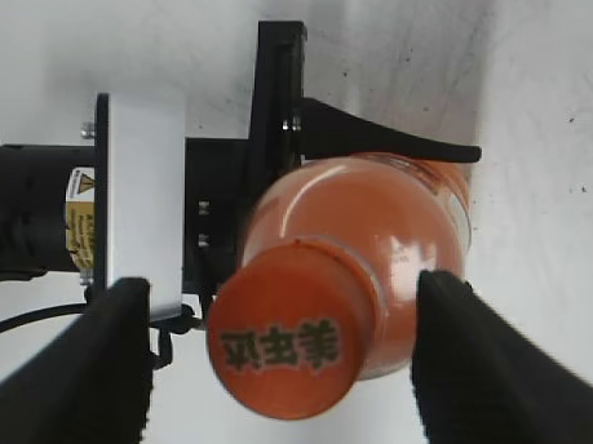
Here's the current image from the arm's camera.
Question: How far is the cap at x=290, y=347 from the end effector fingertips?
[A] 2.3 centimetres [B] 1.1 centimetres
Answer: [B] 1.1 centimetres

